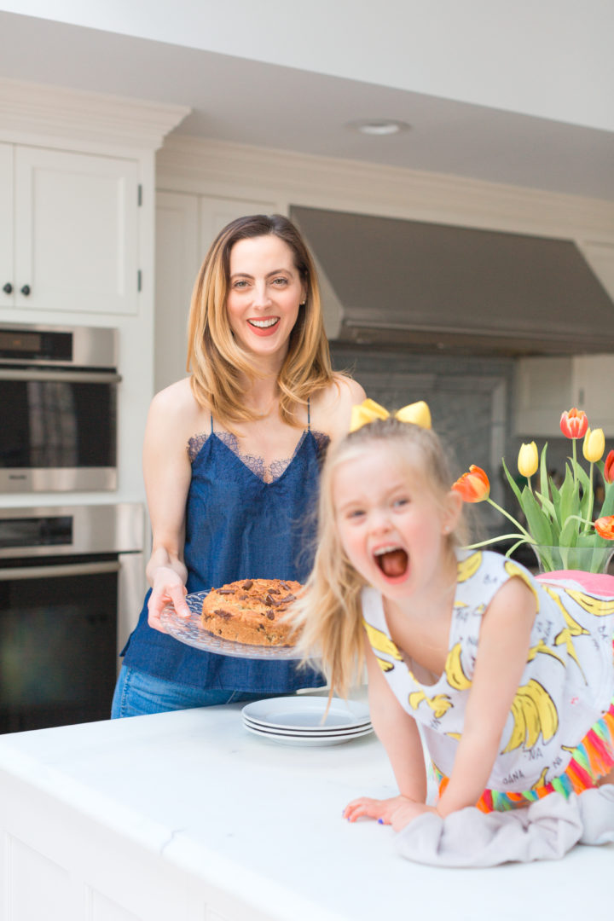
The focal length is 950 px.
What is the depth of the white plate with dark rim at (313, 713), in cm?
113.9
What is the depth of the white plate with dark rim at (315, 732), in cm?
104.7
